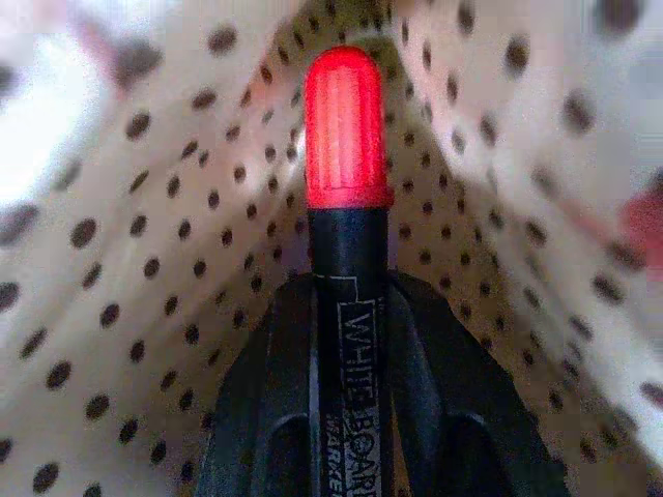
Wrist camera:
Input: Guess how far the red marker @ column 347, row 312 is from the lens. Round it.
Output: Approximately 0.09 metres.
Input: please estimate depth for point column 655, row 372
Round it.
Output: 0.08 metres or so.
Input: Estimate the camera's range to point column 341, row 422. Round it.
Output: That's 0.09 metres.
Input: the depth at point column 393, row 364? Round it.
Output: Somewhere near 0.08 metres.
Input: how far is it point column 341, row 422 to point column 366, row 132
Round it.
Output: It's about 0.06 metres.
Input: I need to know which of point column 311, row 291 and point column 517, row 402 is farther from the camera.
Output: Point column 311, row 291 is farther.
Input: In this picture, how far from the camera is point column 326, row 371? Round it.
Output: 0.09 metres or so.
